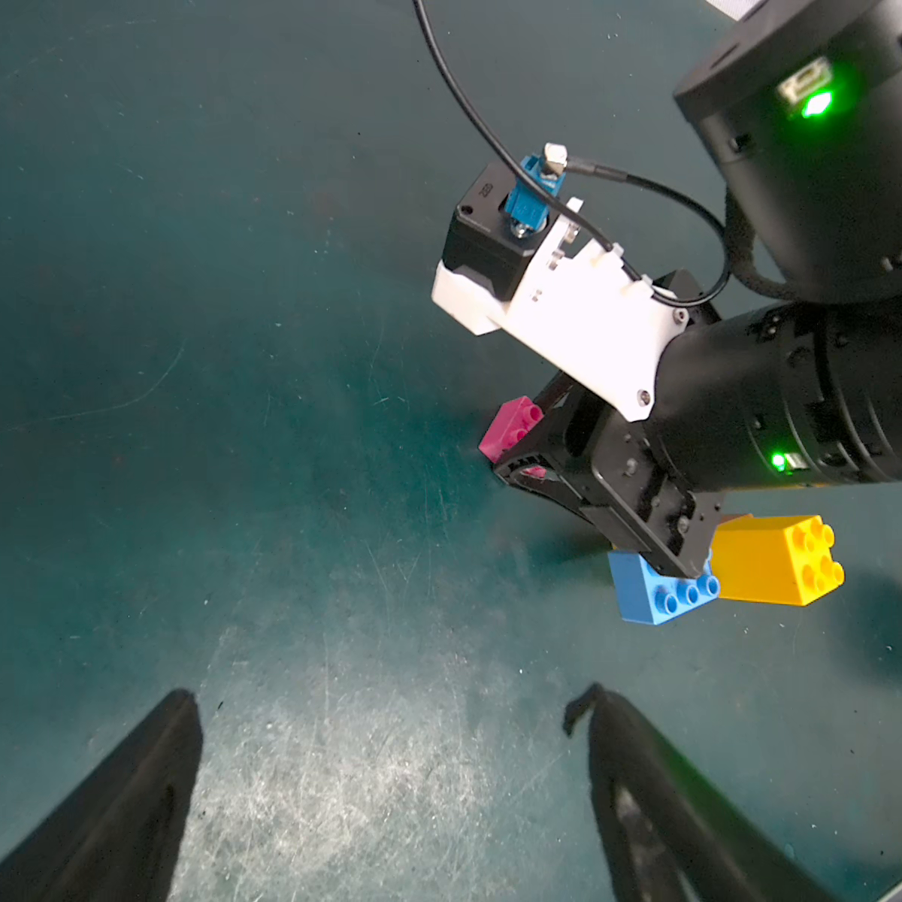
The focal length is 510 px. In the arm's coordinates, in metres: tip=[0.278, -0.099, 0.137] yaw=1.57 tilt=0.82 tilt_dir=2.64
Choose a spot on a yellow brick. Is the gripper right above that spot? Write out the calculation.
Yellow brick: at (772, 561)
Spot straight below the gripper: (253, 639)
Offset right in the image ≈ 0.211 m
Offset up in the image ≈ 0.027 m
Image right, in the arm's axes = (cos(yaw), sin(yaw)) = (cos(1.57), sin(1.57)) = (0.001, 1.000)
Image up, in the arm's axes = (-sin(yaw), cos(yaw)) = (-1.000, 0.001)
Move = offset right × image right + offset up × image up = 0.211 × (0.001, 1.000) + 0.027 × (-1.000, 0.001) = (-0.027, 0.211) m
New position = tip + move = (0.278, -0.099) + (-0.027, 0.211) = (0.251, 0.112) m
Length of the move = √((-0.027)² + 0.211²) = 0.213 m
Lined up (within 0.02 m)? 0.213 ≥ 0.02, so no
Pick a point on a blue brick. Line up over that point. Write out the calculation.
Blue brick: at (652, 596)
Spot straight below the gripper: (253, 639)
Offset right in the image ≈ 0.166 m
Offset up in the image ≈ 0.013 m
Image right, in the arm's axes = (cos(yaw), sin(yaw)) = (cos(1.57), sin(1.57)) = (0.001, 1.000)
Image up, in the arm's axes = (-sin(yaw), cos(yaw)) = (-1.000, 0.001)
Move = offset right × image right + offset up × image up = 0.166 × (0.001, 1.000) + 0.013 × (-1.000, 0.001) = (-0.013, 0.166) m
New position = tip + move = (0.278, -0.099) + (-0.013, 0.166) = (0.265, 0.067) m
Length of the move = √((-0.013)² + 0.166²) = 0.167 m
Already lined up (within 0.02 m)? 0.167 ≥ 0.02, so no
